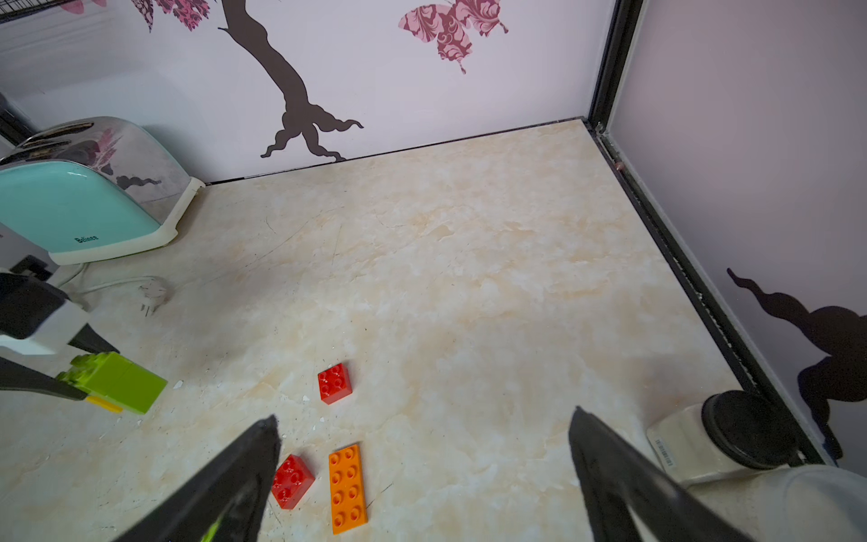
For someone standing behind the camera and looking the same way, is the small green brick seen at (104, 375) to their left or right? Left.
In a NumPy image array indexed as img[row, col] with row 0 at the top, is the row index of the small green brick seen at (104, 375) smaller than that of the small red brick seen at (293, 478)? Yes.
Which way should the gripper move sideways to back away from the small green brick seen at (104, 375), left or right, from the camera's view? Right.
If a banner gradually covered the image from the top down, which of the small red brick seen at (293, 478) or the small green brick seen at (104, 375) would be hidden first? The small green brick.
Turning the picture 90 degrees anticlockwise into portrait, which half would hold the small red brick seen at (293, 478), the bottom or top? Bottom.
